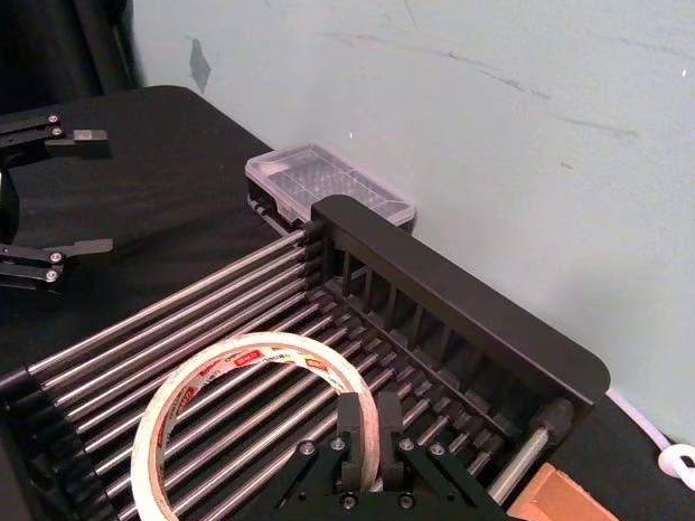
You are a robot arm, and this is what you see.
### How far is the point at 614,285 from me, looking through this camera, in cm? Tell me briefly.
I'd estimate 28.1 cm.

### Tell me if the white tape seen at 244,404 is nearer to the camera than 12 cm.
No.

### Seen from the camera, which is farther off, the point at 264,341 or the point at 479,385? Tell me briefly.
The point at 479,385 is further away.

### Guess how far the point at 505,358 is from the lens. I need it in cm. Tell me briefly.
The depth is 23.8 cm.

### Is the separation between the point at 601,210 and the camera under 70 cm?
Yes.

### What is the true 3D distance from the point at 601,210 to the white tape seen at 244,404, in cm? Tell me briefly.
Looks like 25.6 cm.

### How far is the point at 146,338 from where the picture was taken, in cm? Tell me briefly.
Close to 26.1 cm.

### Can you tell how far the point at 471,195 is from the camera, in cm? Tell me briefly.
That's 34.6 cm.

